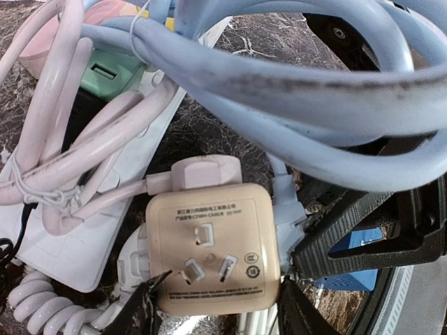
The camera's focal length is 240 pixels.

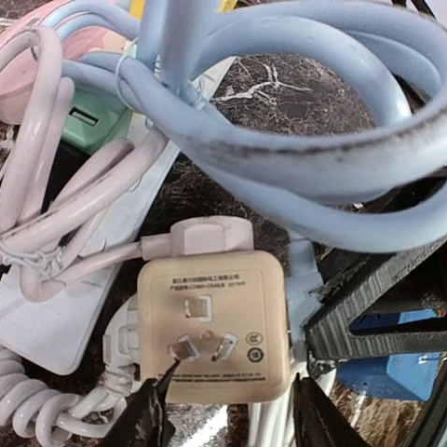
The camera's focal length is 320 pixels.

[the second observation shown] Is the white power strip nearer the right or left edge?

left

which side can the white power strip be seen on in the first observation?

left

